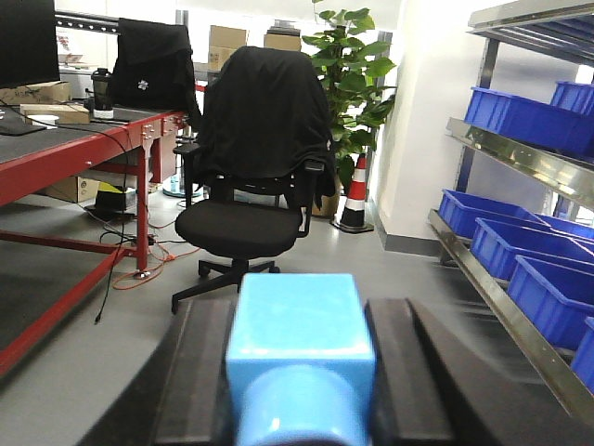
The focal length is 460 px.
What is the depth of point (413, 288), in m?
2.492
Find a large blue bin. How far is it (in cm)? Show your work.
Pixel: (497, 242)
Endpoints: (472, 245), (572, 264)
Size in the image = sqrt((572 - 472)**2 + (264 - 245)**2) = 102 px
Real size ~ 46.1 cm
Depth = focal length * real size / size in the image = 460 * 46.1 / 102 = 207.9 cm
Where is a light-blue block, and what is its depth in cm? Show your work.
Pixel: (302, 358)
Endpoints: (225, 360), (374, 360)
Size in the image = 374 - 225 = 149 px
Real size ~ 2.8 cm
Depth = focal length * real size / size in the image = 460 * 2.8 / 149 = 8.6 cm
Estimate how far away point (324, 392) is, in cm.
8.2
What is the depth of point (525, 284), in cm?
170.0
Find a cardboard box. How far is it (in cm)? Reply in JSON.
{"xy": [72, 113], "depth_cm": 191.6}
